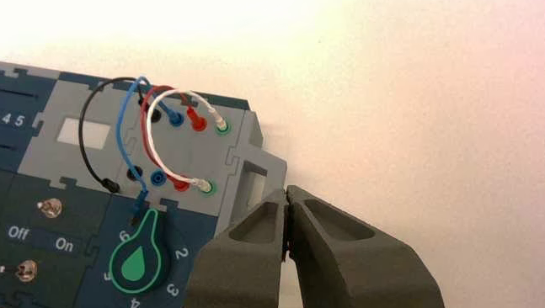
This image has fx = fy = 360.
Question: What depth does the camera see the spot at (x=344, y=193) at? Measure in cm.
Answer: Close to 38 centimeters.

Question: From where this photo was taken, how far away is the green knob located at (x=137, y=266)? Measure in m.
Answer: Roughly 0.27 meters.

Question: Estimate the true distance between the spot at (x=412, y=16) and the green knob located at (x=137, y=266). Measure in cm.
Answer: About 42 centimeters.

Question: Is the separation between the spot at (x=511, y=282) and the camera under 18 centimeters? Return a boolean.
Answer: False

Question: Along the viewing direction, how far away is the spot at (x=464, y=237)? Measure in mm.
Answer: Depth: 363 millimeters.

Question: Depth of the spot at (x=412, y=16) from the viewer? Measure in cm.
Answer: The spot at (x=412, y=16) sits about 44 centimeters away.

